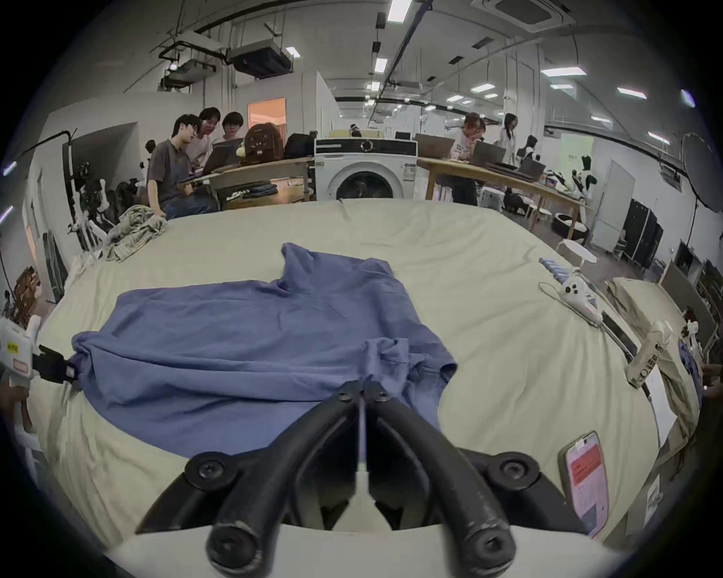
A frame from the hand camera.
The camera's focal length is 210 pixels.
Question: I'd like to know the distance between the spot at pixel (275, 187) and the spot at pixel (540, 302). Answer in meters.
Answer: They're about 1.986 m apart.

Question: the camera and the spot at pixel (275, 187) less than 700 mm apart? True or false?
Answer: False

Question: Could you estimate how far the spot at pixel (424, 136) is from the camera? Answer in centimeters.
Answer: Estimated at 118.9 cm.

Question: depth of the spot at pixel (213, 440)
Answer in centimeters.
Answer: It's 14.0 cm away.

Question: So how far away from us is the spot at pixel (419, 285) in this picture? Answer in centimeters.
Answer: It's about 34.8 cm away.

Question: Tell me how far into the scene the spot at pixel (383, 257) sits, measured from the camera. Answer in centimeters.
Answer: 41.8 cm, roughly.

